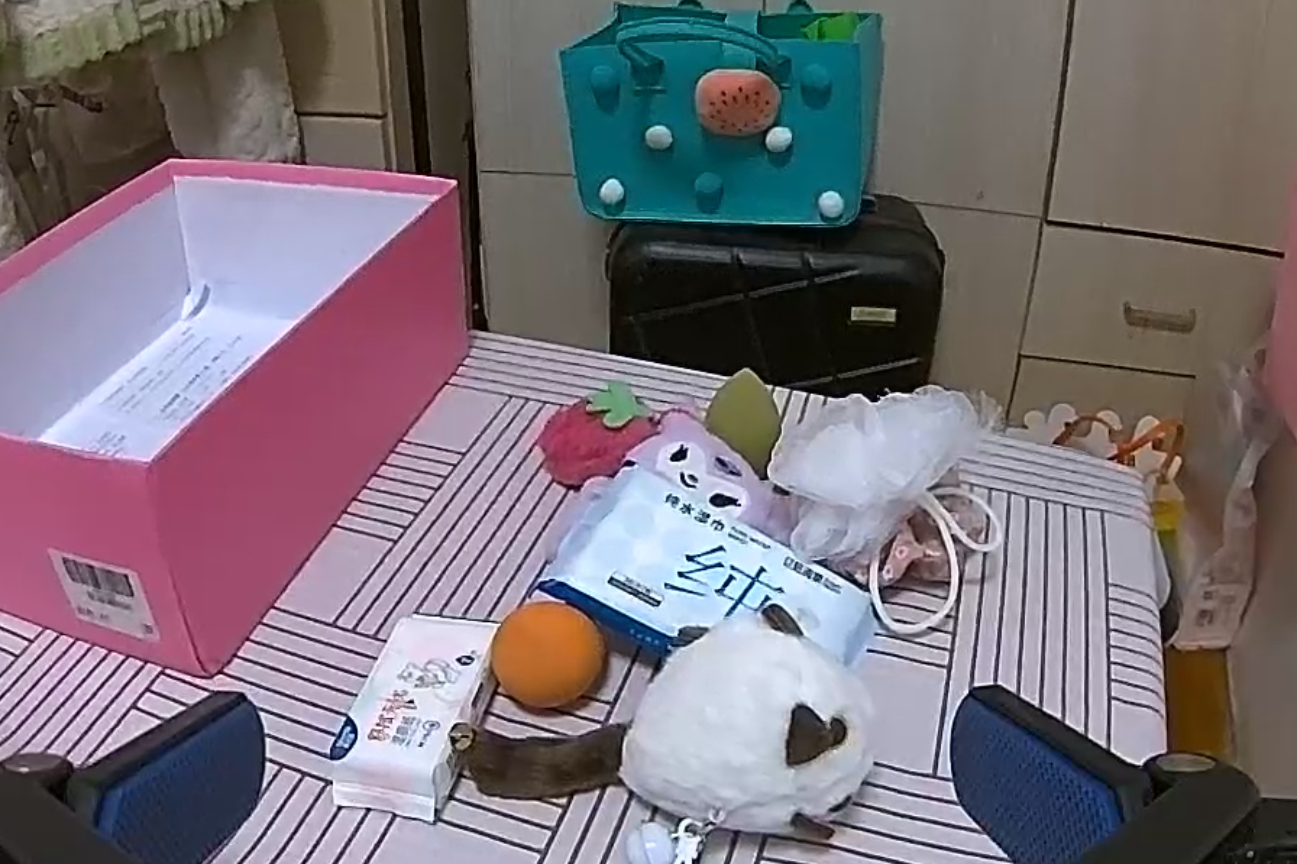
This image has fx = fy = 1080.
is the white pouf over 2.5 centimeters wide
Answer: yes
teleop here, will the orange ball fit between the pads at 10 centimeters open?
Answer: yes
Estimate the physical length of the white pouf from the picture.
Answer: about 8.7 centimeters
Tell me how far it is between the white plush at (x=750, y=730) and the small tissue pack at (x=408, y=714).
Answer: about 12.7 centimeters
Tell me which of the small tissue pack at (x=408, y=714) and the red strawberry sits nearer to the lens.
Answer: the small tissue pack
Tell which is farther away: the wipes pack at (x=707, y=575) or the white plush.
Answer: the wipes pack
